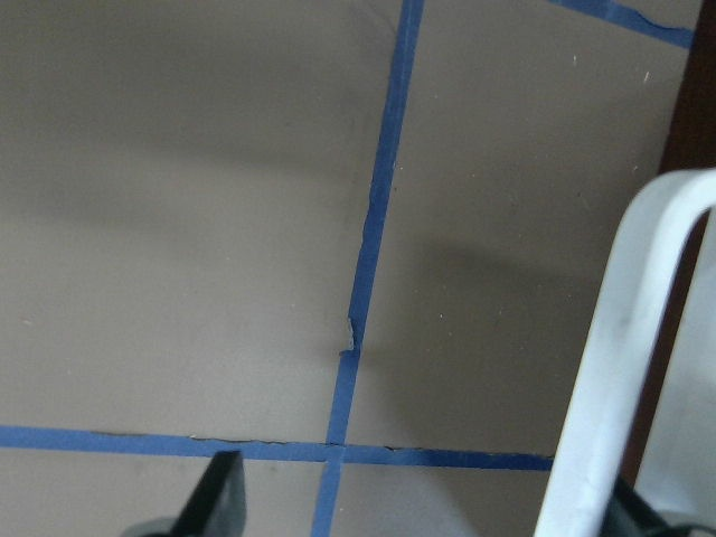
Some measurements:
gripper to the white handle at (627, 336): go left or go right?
I'm going with right.
